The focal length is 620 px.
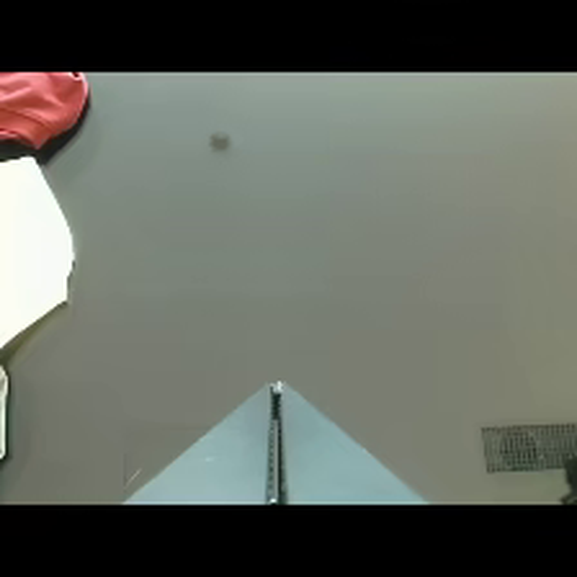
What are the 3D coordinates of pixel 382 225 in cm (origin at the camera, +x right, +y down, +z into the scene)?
(12.0, -8.0, 66.3)

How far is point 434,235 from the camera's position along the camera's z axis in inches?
26.04

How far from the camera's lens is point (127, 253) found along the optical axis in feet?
2.109

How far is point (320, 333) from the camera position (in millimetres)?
622

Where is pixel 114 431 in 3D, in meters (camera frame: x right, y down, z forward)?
(-0.147, 0.125, 0.586)

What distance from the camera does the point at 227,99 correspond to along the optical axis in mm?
707

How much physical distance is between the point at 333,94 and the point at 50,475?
0.507 metres

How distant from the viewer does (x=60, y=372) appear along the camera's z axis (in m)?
0.602

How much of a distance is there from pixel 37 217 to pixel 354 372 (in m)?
0.359

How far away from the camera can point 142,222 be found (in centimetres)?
65.5

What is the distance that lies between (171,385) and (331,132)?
0.332 meters

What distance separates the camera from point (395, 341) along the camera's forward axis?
0.622 meters

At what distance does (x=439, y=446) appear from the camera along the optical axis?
0.588m

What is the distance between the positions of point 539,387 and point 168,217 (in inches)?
16.36

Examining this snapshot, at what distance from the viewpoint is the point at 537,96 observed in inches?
28.46

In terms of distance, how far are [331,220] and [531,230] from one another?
21.8cm

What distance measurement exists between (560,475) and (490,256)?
0.746ft

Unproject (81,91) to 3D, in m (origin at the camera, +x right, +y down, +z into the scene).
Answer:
(-0.209, -0.231, 0.686)
